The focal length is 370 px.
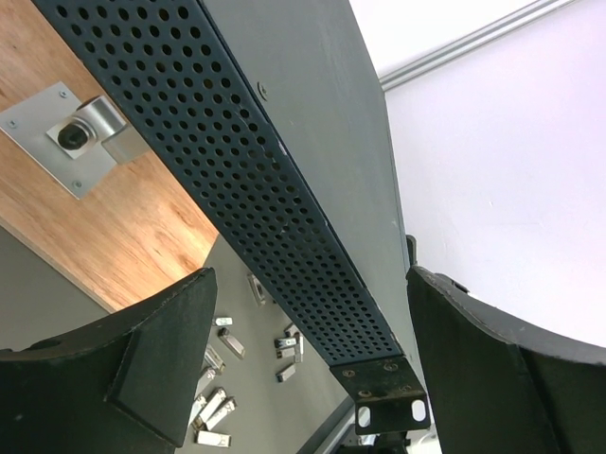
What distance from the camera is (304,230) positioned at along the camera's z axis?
0.140m

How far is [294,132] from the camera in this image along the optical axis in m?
0.128

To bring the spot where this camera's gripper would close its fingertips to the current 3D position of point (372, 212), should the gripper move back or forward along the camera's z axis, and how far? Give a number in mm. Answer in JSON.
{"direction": "forward", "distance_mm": 65}

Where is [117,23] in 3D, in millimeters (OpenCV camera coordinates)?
(-51, -55, 98)

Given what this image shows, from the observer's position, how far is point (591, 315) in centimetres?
75.5

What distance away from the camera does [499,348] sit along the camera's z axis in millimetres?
74

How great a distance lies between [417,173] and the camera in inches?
36.29

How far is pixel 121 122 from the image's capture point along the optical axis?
14.67 inches

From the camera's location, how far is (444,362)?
0.106 meters

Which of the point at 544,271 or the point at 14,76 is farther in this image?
the point at 544,271

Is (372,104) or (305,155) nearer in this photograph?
(305,155)

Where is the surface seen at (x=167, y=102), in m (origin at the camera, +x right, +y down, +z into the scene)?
(-0.043, -0.038, 0.111)

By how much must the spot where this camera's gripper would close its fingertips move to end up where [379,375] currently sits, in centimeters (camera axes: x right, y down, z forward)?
(3.8, 6.1, 5.0)

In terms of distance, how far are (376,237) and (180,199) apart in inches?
14.97

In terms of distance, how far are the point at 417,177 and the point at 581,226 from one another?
0.362 meters

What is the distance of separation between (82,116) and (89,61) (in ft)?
0.960

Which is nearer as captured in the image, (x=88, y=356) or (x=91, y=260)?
(x=88, y=356)

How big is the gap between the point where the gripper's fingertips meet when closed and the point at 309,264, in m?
0.005

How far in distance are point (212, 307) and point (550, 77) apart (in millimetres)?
941

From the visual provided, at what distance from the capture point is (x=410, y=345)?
0.203 m

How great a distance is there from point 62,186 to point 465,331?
40.5 cm

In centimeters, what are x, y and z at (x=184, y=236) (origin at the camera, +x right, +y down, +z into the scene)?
(-16.6, 1.2, 49.7)

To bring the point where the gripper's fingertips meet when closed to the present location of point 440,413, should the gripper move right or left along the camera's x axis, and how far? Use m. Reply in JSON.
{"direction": "right", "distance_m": 0.039}

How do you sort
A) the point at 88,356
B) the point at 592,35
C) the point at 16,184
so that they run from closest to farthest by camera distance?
the point at 88,356 → the point at 16,184 → the point at 592,35

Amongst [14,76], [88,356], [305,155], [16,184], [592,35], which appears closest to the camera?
[88,356]

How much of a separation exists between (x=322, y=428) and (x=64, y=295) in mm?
512

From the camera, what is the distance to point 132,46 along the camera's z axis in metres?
0.103
